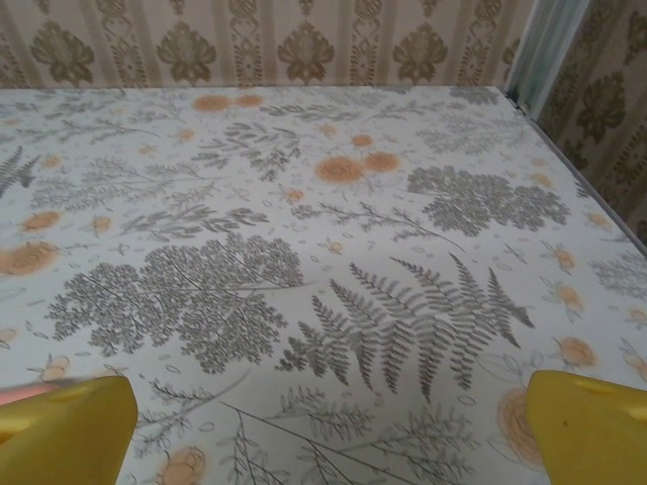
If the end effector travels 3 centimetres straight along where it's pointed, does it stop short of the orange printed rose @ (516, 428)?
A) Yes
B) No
A

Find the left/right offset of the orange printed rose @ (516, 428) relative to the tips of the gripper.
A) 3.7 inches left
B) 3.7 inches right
B

